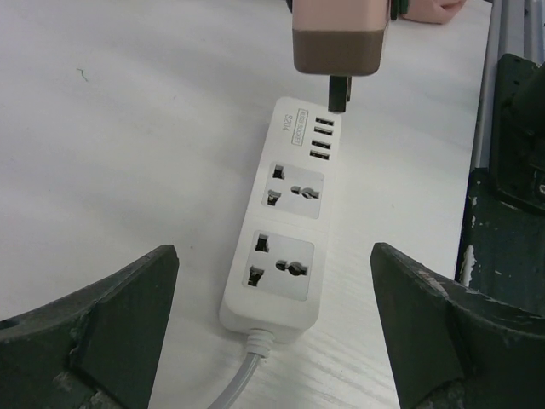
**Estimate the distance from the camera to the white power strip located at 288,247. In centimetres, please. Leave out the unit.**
19.9

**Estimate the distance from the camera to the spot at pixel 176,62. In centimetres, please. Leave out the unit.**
30.7

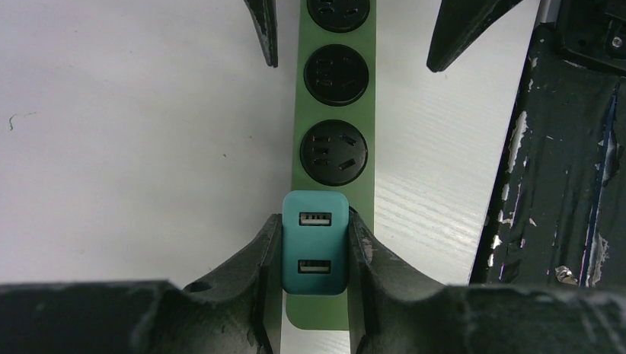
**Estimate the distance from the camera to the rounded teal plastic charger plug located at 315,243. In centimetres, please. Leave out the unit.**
12.3

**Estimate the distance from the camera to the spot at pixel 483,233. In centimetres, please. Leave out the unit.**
20.8

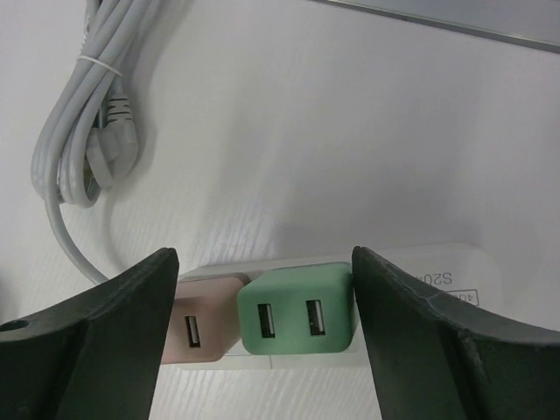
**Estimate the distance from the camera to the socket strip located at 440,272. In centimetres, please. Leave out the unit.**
16.4

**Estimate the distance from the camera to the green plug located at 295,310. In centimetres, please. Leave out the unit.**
12.7

